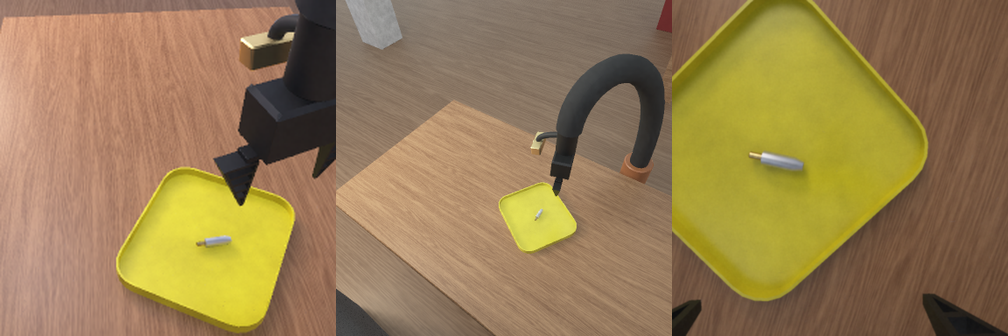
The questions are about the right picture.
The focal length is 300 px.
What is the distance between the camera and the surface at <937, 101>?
23.9 centimetres

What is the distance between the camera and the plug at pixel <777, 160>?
22.7 centimetres

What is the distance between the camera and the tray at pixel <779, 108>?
23.4 centimetres

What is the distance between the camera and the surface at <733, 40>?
22.8 centimetres

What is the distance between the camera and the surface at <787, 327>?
25.7 centimetres

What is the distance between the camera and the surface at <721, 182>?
23.9 centimetres

